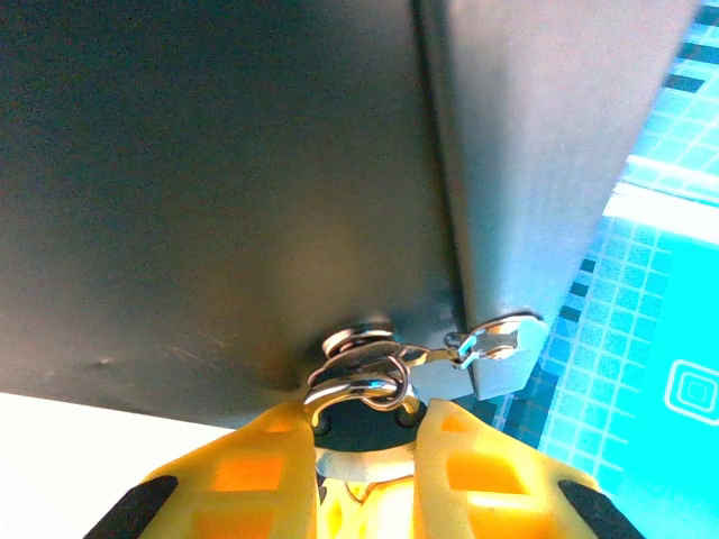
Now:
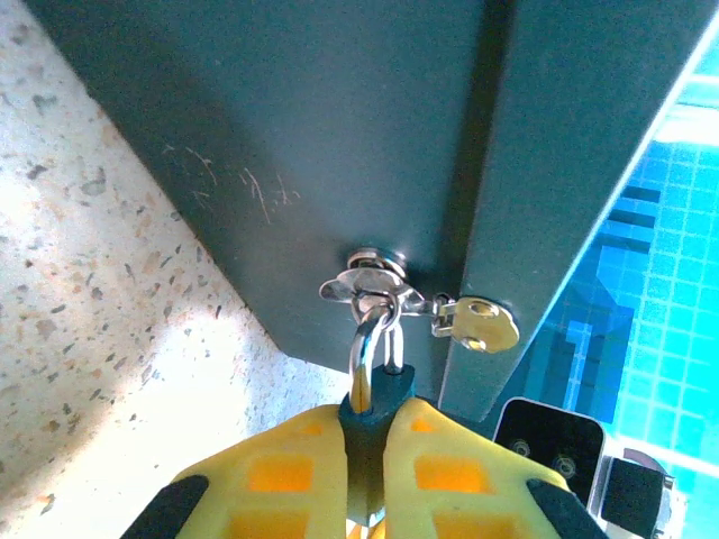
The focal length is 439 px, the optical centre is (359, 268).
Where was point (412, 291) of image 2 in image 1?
moved
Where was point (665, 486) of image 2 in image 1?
out of view
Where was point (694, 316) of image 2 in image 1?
[616, 390]
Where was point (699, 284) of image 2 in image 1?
[624, 356]
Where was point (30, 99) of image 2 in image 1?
out of view
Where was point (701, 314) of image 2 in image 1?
[622, 389]
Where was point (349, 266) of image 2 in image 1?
moved
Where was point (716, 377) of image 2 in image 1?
[630, 456]
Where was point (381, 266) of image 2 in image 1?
moved
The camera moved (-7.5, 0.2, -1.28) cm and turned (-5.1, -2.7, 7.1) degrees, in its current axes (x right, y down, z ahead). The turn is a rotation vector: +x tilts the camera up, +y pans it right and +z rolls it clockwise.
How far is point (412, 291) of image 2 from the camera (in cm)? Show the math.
In image 1: it moved, so can't triangulate
Estimated depth ~ 8.4 cm
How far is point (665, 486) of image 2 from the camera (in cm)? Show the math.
In image 1: out of view, so can't triangulate
Estimated depth ~ 16.1 cm
